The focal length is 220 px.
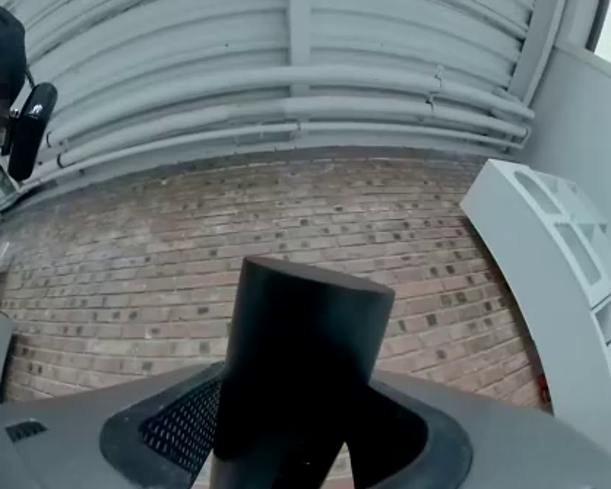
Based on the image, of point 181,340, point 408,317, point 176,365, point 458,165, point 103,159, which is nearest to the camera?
point 176,365

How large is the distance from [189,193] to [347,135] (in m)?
0.98

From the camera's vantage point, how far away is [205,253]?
79.1 centimetres

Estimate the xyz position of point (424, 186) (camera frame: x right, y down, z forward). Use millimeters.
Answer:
(640, -319, 1117)

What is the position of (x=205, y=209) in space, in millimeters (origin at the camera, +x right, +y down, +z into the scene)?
(-450, -165, 940)

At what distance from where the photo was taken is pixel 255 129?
111.8cm

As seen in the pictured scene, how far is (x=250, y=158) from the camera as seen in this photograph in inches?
47.75

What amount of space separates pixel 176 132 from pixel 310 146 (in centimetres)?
77.9

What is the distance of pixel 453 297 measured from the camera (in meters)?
0.72

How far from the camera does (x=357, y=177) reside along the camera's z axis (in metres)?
1.12

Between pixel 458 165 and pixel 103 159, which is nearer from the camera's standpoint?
pixel 103 159

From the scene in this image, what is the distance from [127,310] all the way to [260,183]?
80.4 cm

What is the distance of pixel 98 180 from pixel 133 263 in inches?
38.17

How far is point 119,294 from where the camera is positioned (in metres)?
0.66

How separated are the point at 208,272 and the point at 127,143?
3.184ft

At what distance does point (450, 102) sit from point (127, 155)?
200.7 cm

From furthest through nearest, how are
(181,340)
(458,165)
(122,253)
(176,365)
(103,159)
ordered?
1. (458,165)
2. (103,159)
3. (122,253)
4. (181,340)
5. (176,365)

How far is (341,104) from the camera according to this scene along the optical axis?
1.08 metres

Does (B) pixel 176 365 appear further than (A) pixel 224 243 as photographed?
No

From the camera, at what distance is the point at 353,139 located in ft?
4.39

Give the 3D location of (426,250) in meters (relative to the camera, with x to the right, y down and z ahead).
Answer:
(0.487, 0.018, 0.845)

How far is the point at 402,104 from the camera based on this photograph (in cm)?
111.7

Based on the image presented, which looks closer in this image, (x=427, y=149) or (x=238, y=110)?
(x=238, y=110)
